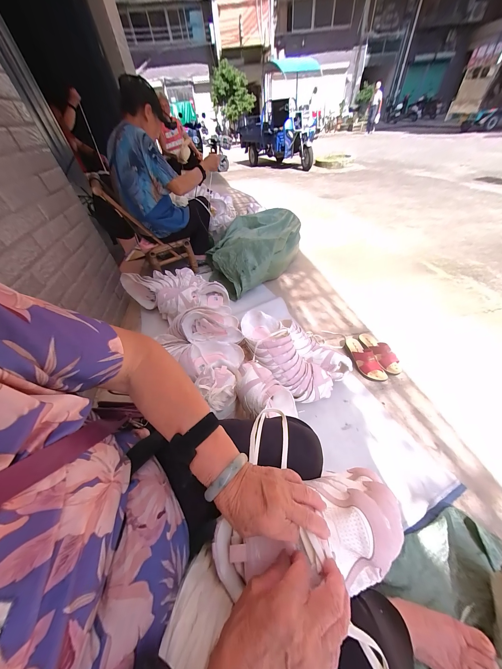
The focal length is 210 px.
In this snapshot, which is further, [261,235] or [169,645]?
[261,235]

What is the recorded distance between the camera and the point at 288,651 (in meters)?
0.171

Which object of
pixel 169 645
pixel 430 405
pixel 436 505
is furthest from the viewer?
pixel 430 405

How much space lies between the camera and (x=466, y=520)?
0.558m

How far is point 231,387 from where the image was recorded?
56.9cm

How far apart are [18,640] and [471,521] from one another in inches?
34.72

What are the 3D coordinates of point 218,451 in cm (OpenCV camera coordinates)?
(-4.0, 14.4, 26.0)

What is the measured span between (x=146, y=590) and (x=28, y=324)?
10.91 inches

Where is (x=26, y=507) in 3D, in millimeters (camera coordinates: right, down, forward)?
(-158, 122, 149)

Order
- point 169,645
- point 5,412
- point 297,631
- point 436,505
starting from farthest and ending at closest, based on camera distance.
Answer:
point 436,505 > point 169,645 > point 297,631 > point 5,412

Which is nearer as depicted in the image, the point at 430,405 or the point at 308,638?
the point at 308,638

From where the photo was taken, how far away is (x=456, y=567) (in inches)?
19.81

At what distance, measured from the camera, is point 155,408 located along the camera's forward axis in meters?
0.262

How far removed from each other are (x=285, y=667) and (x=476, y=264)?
2.139m

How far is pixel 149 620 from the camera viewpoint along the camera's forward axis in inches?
8.03

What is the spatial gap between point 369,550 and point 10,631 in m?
0.314

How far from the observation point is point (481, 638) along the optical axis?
1.280 ft

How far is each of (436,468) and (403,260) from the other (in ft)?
4.706

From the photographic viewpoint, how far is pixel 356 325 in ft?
3.563

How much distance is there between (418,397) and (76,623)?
3.290 ft

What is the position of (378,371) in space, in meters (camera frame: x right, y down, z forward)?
(0.521, 0.149, 0.860)

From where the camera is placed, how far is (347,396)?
0.815m

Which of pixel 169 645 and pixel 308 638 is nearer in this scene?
pixel 308 638
